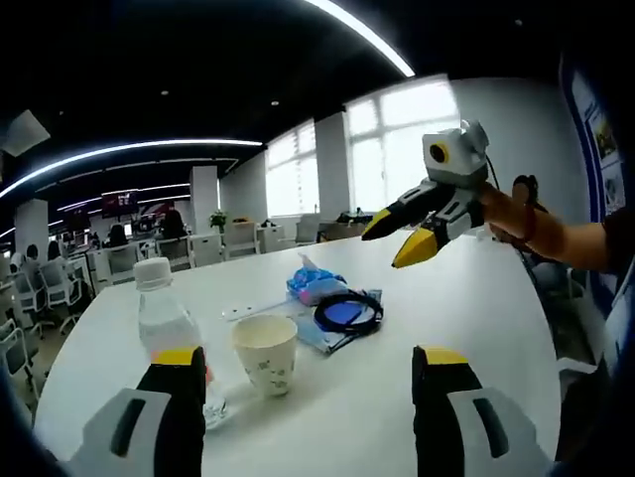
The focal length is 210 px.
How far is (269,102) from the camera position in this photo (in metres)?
2.94

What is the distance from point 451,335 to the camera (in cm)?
27.6

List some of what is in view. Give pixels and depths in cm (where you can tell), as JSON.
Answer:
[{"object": "water bottle", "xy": [169, 329]}, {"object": "flat blue packet", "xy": [327, 333], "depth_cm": 32.2}, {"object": "paper cup", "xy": [265, 354], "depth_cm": 18.4}, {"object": "coiled black cable", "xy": [348, 313]}, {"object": "white table", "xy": [476, 309], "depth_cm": 33.5}, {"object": "thin white strip", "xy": [254, 312]}]

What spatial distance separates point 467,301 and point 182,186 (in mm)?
6654

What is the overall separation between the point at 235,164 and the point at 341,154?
3939 millimetres

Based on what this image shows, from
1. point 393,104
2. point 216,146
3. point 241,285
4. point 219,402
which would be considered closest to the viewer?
point 219,402

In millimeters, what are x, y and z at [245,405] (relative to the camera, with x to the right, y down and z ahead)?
(-78, 176, 182)

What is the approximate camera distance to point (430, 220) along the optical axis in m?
0.20

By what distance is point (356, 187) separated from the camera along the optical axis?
3.00m

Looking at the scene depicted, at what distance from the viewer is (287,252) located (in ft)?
3.60

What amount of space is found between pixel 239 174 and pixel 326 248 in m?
5.49

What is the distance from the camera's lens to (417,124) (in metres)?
2.00

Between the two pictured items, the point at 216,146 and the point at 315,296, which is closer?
the point at 315,296

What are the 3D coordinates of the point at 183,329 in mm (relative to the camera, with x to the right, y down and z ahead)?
(-100, 60, 130)

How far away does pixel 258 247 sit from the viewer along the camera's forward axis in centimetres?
330.7

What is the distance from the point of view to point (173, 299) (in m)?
0.13

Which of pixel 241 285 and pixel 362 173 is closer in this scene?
pixel 241 285

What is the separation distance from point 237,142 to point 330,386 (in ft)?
16.53
